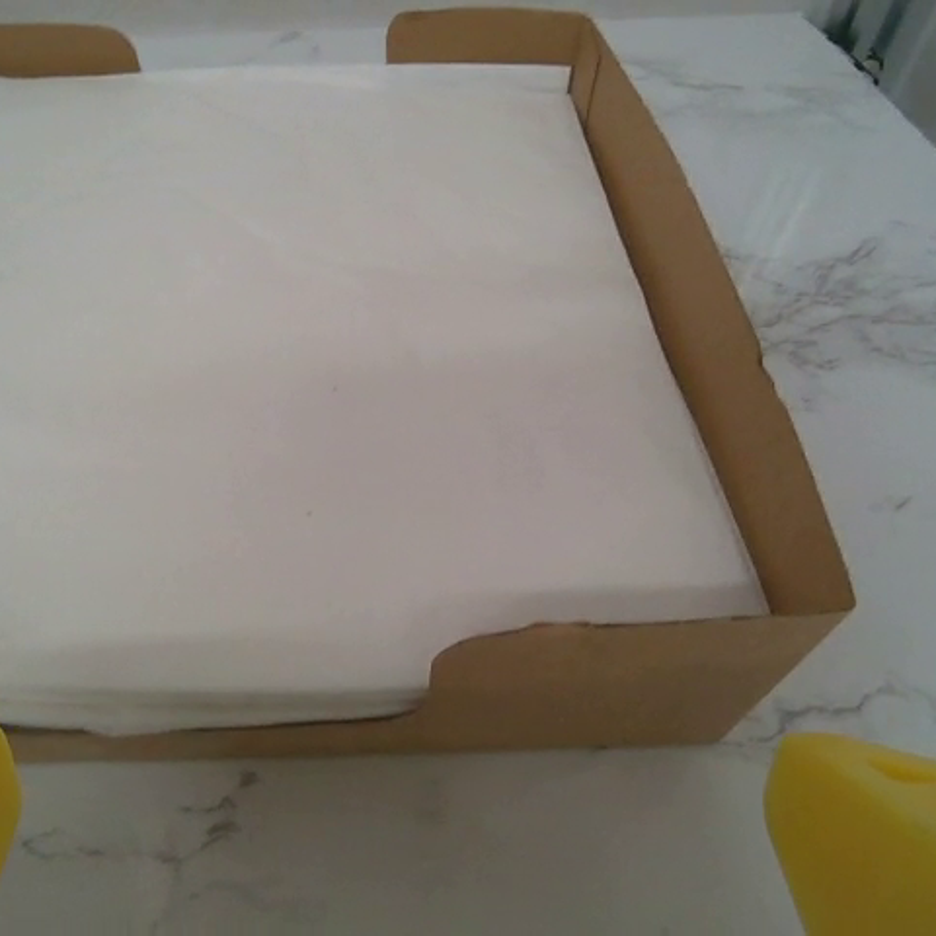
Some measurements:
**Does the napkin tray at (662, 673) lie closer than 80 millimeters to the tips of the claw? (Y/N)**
Y

